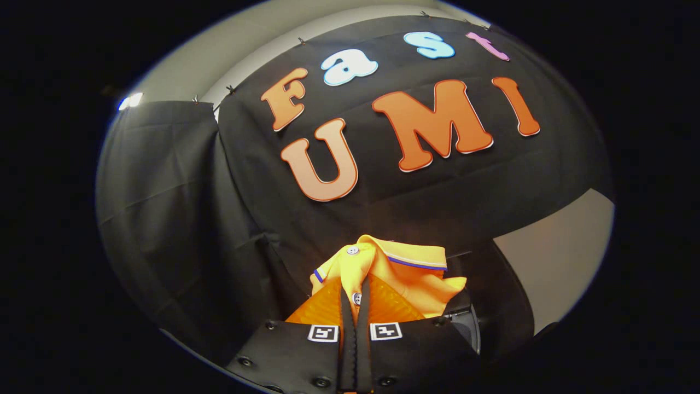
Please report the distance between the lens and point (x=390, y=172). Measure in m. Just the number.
0.609
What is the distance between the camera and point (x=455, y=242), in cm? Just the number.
61.7
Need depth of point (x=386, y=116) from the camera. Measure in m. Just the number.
0.545
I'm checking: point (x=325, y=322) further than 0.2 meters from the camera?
No.
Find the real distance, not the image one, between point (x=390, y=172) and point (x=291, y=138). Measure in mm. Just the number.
446
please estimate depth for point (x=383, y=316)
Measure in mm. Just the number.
83
